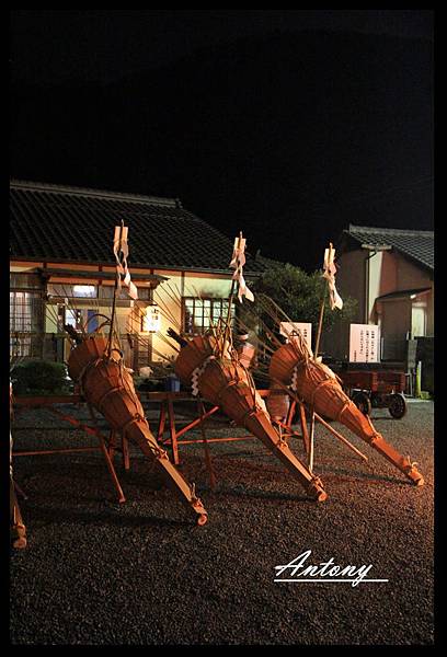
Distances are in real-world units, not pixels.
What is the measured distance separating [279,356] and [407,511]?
198cm

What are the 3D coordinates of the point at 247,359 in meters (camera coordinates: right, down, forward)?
(0.27, 0.36, 6.31)

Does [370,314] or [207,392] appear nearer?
[207,392]

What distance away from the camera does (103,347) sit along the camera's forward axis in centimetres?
509

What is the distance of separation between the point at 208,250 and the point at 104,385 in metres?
11.2

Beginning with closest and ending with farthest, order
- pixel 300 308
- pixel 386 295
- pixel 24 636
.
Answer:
pixel 24 636, pixel 300 308, pixel 386 295

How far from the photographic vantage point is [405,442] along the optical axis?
746cm

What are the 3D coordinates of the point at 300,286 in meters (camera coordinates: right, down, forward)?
(1.80, -0.98, 12.89)

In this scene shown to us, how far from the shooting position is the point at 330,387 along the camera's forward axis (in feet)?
17.5

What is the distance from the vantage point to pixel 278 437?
4.69 m

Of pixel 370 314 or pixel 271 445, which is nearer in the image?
pixel 271 445

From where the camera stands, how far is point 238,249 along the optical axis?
5.63 m

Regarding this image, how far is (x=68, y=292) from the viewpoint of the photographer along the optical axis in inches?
527

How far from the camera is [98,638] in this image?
2.53 meters

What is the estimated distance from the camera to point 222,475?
554 cm

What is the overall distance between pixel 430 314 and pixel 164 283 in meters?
7.45

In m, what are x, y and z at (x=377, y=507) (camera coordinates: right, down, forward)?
(1.27, 1.47, 4.56)

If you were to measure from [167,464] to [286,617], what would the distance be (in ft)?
5.34

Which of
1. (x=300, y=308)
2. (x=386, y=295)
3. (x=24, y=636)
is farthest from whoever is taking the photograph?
(x=386, y=295)

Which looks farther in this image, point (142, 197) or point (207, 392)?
point (142, 197)

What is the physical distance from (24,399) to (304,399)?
104 inches

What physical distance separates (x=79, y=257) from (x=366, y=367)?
7144 mm

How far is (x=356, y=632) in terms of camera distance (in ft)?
8.62
